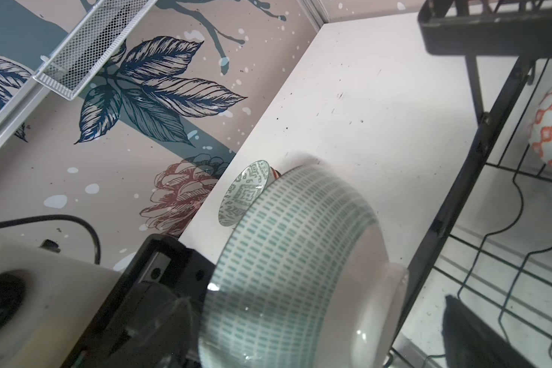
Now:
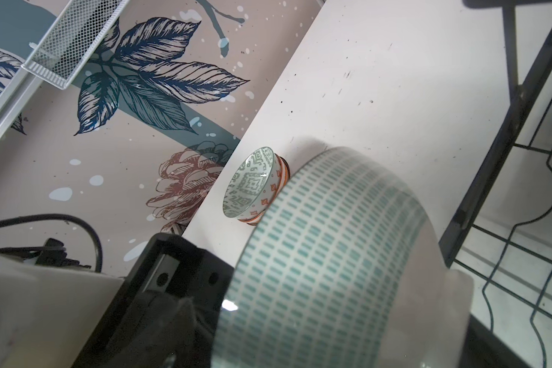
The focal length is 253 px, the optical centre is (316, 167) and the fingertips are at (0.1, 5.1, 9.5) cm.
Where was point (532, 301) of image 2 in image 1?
[500, 303]
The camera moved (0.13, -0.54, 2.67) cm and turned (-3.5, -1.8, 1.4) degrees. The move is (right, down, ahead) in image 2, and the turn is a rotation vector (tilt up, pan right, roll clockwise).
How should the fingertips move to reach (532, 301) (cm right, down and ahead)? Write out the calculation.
Same point in image 1: (500, 303)
Lens distortion: small
Corrected for the turn = (500, 303) rotated by (3.5, 1.8, -1.4) degrees = (510, 282)
Parallax in x = 510 - 532 = -22 px
Pixels from centre = 510 - 316 = 194 px
Depth = (focal length * move right - pixels from centre * move ahead) / parallax = (253 * 0.13 - 194 * 2.67) / (-22) = (32.89 - 517.98) / (-22) = -485.09 / (-22) = 22.0 cm
Right of the camera: about 18.9 cm
Down from the camera: about 10.9 cm
Offset = (right, down, depth) - fingertips = (18.9, 10.9, 22.0) - (0.1, 5.1, 9.5) = (18.8, 5.8, 12.5) cm
Between the fingers? no
